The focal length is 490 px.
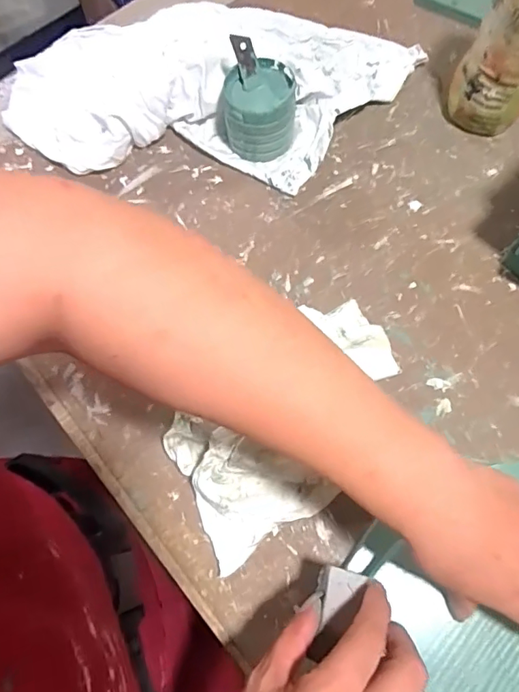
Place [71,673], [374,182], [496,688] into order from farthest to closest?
[374,182] → [496,688] → [71,673]

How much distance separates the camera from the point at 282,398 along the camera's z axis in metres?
0.214

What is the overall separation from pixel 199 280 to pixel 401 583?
0.260 metres

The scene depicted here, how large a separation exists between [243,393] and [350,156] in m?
0.364

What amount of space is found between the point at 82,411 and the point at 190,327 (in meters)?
0.258

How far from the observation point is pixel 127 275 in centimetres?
18.6

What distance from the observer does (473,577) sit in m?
0.249

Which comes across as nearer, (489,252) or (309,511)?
(309,511)

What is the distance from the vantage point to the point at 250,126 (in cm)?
44.6

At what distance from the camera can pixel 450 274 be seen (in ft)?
1.455

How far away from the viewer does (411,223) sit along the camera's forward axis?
1.524ft

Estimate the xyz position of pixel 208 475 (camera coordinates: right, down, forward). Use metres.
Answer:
(-0.038, 0.097, 0.369)

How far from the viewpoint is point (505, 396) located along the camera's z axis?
0.409 m

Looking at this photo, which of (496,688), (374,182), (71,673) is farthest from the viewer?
(374,182)

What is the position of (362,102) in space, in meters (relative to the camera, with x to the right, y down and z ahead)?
(0.100, -0.238, 0.481)

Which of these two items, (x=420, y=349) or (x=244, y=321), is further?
(x=420, y=349)

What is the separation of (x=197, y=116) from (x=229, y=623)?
455 mm

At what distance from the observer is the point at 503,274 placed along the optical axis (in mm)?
443

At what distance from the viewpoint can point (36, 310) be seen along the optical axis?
0.582 ft

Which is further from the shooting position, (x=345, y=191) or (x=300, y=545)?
(x=345, y=191)

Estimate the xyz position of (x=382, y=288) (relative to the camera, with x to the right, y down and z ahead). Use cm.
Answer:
(11.1, -5.2, 44.3)

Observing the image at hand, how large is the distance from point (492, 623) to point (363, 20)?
0.612 meters

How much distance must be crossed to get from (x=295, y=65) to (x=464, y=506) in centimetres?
43.5
